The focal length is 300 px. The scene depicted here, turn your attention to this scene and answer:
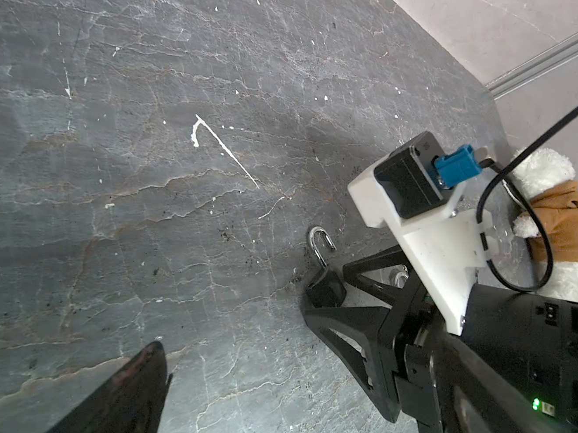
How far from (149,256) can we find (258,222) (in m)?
0.08

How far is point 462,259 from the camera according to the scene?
0.15 meters

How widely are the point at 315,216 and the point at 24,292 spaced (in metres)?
0.19

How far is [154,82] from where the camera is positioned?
209mm

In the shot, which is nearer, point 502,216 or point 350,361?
point 350,361

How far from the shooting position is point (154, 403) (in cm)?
9.5

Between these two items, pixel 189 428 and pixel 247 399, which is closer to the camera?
pixel 189 428

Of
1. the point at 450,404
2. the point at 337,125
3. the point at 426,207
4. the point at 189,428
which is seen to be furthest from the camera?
the point at 337,125

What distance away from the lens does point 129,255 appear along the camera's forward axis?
0.18 m

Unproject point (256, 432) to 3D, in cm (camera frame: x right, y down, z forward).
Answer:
(-1.9, 12.4, 19.4)

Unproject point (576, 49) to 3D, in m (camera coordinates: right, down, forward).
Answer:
(0.672, -0.363, 0.622)

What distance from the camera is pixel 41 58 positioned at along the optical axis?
17.4cm

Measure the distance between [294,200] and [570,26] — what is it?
0.81 m

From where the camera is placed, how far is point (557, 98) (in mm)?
661

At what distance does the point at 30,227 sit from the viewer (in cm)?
15.5

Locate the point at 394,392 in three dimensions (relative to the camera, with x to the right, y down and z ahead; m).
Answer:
(0.061, 0.093, 0.173)

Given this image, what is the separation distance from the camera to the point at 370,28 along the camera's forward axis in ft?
1.38

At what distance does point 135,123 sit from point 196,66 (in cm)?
7.3

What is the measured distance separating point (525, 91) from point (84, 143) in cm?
94.7

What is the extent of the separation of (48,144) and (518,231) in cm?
68.1

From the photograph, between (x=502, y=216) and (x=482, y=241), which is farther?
(x=502, y=216)

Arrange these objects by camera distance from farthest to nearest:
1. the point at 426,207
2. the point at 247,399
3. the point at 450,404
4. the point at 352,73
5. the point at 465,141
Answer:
the point at 465,141 → the point at 352,73 → the point at 247,399 → the point at 426,207 → the point at 450,404

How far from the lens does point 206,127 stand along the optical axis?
0.735 feet
